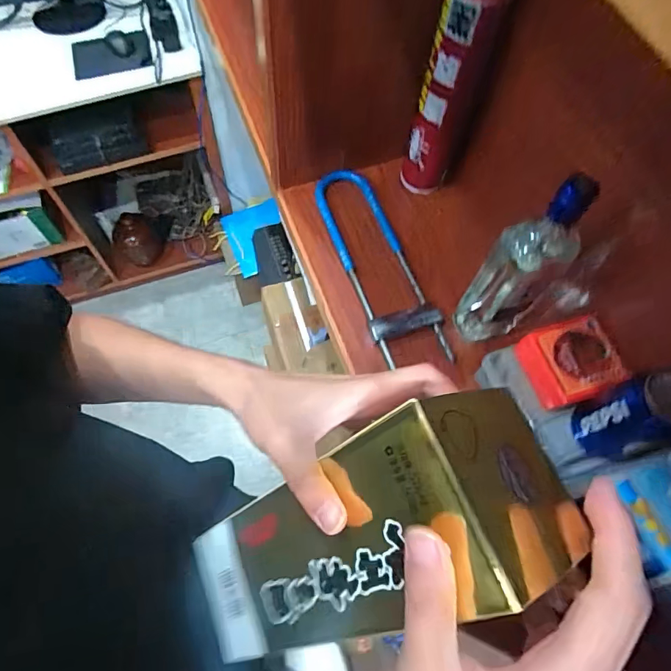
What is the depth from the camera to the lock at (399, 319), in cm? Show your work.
Edges: (323, 176), (452, 362)
Physical span parallel to the image plane ≈ 32.2 cm
Span in pixels = √((452 - 323)² + (362 - 176)²) = 226 px
Focal length ≈ 440 px
Distance = focal length · physical span / span in pixels = 440 · 32.2 / 226 = 62.7 cm
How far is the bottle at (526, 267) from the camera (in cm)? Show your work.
Edges: (595, 181), (460, 337)
Physical span parallel to the image plane ≈ 22.5 cm
Span in pixels = √((595 - 460)² + (337 - 181)²) = 206 px
Distance = focal length · physical span / span in pixels = 440 · 22.5 / 206 = 48.1 cm
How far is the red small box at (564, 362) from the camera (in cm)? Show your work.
Edges: (529, 384), (610, 339)
Physical span parallel to the image plane ≈ 10.0 cm
Span in pixels = √((610 - 529)² + (384 - 339)²) = 93 px
Distance = focal length · physical span / span in pixels = 440 · 10.0 / 93 = 47.3 cm
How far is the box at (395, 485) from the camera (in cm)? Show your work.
Edges: (198, 568), (567, 490)
Physical span parallel to the image plane ≈ 22.6 cm
Span in pixels = √((567 - 198)² + (568 - 490)²) = 377 px
Distance = focal length · physical span / span in pixels = 440 · 22.6 / 377 = 26.4 cm
